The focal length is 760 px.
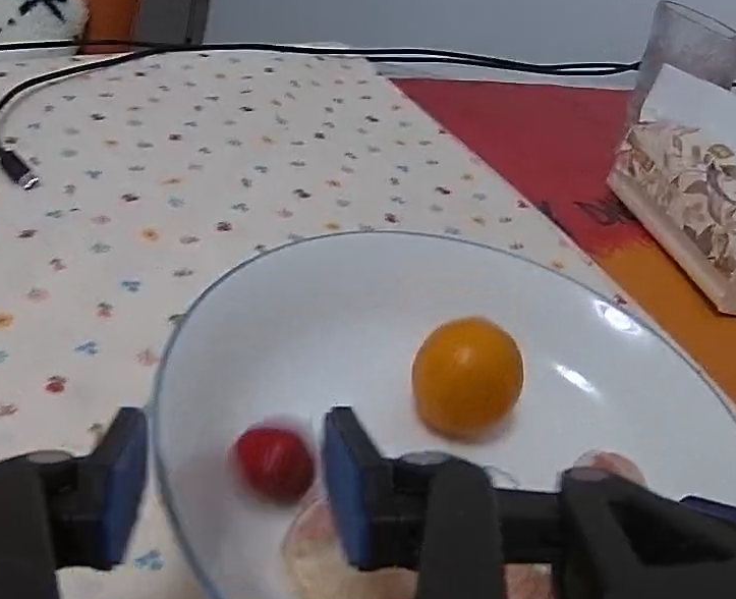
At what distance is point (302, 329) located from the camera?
0.257 m

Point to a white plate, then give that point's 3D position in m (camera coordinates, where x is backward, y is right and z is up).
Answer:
(629, 330), at (-0.287, 0.104, -0.013)

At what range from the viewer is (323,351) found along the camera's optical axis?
260mm

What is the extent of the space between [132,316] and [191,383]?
7.4 cm

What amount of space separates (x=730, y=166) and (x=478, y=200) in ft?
0.514

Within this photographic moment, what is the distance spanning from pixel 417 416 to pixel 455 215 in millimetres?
165

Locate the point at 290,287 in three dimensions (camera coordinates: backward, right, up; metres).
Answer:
(-0.257, -0.026, 0.004)

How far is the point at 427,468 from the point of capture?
0.108 m

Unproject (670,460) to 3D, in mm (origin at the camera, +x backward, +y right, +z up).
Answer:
(-258, 112, -59)

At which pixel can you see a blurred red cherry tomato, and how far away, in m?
(274,463), 0.204 m

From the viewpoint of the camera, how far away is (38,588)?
6.8 centimetres

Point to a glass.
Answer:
[696,45]

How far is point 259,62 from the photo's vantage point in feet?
1.624

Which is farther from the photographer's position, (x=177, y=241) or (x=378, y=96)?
(x=378, y=96)

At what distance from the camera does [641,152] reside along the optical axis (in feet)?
1.523

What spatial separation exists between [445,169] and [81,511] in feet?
1.210

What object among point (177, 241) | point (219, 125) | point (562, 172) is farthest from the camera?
point (562, 172)

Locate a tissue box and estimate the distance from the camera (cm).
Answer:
(717, 208), 40.1 cm

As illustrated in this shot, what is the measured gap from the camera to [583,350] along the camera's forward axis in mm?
288

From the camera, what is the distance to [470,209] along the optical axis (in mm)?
407

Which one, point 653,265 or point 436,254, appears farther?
point 653,265
